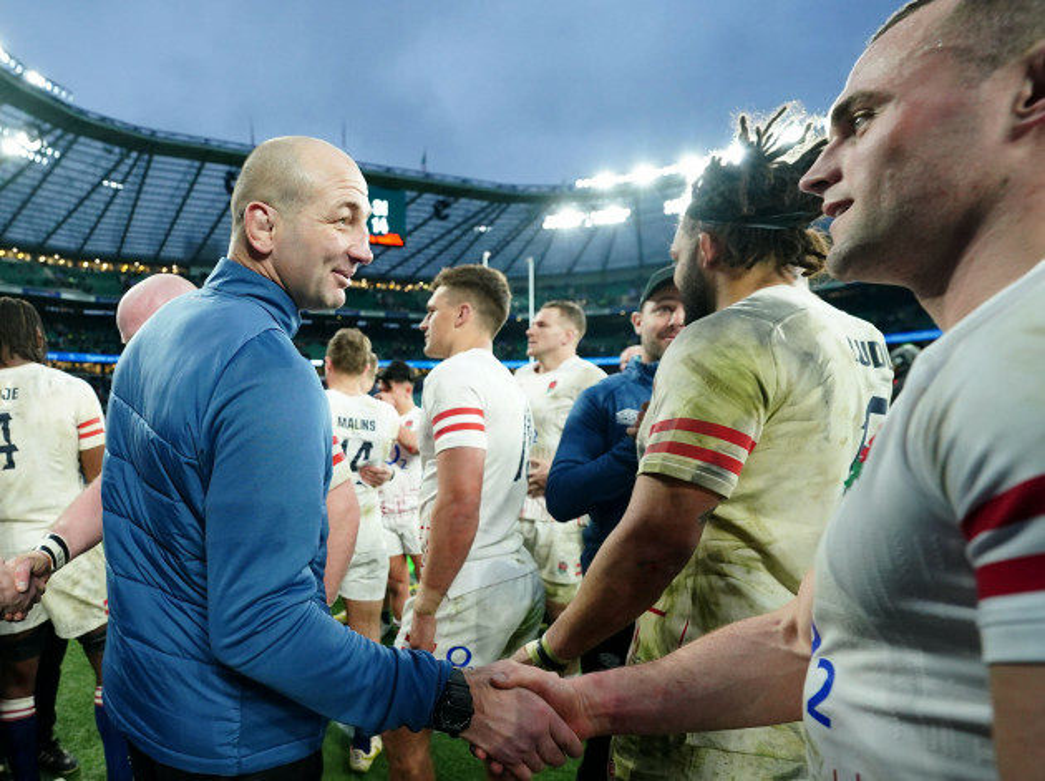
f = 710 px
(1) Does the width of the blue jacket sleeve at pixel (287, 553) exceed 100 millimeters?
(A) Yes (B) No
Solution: (A) Yes
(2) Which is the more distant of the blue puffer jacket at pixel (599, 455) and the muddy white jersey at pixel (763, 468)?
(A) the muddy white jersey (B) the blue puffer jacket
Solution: (B) the blue puffer jacket
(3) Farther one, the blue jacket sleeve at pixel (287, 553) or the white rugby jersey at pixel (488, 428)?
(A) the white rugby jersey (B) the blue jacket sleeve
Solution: (A) the white rugby jersey
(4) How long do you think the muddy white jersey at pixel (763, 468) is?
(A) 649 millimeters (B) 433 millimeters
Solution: (A) 649 millimeters
